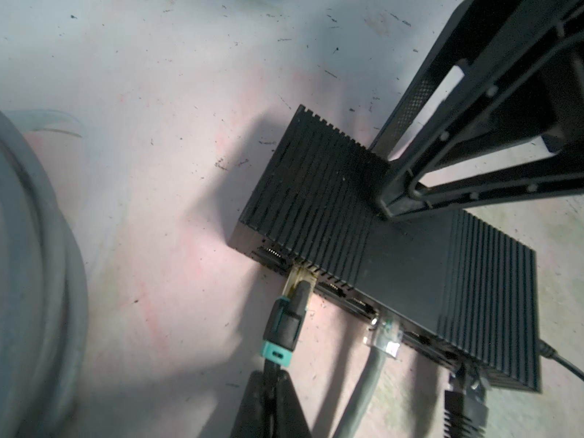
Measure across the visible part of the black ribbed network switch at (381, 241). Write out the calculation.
Actual span ≈ 14.2 cm
Edges: (263, 174), (537, 329)
Span in pixels = sqrt((537 - 263)^2 + (329 - 174)^2) = 315 px
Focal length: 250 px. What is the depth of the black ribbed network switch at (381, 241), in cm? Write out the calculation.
Depth = focal length * actual span / span in pixels = 250 * 14.2 / 315 = 11.3 cm
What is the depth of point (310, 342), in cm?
11.1
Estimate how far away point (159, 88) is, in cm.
13.2
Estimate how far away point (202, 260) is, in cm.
11.0
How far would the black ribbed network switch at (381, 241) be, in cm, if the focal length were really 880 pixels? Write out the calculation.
Depth = focal length * actual span / span in pixels = 880 * 14.2 / 315 = 39.7 cm
